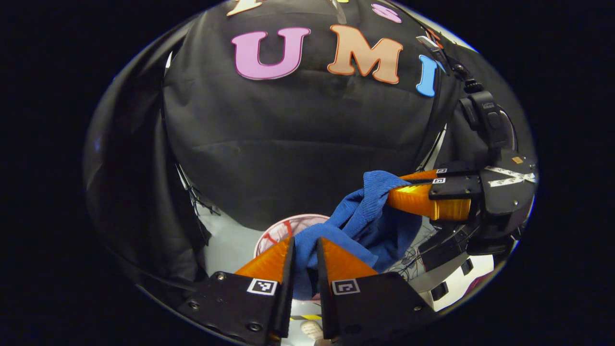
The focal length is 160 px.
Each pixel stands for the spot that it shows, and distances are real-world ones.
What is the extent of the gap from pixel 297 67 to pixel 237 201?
80.2 cm

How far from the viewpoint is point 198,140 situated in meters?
0.52

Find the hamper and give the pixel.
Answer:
(280, 230)

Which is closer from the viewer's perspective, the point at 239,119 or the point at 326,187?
the point at 239,119

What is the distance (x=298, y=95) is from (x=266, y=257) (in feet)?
1.78

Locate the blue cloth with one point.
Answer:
(365,216)

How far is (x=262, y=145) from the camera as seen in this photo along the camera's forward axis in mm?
600

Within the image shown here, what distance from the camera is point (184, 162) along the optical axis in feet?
1.86

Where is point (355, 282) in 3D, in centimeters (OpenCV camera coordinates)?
(2.6, 6.6, 6.1)

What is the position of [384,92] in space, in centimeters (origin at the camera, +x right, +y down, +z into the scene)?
(30.8, -37.9, 47.6)

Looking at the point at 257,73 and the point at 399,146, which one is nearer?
the point at 257,73

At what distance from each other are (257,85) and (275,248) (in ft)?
1.80

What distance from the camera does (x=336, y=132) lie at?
59.5cm

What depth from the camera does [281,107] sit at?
50.1cm

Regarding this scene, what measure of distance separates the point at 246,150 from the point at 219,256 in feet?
2.62

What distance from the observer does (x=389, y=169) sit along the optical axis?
70.9cm

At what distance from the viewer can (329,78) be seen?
434 mm

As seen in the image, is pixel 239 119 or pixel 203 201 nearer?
pixel 239 119

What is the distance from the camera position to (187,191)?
706 millimetres
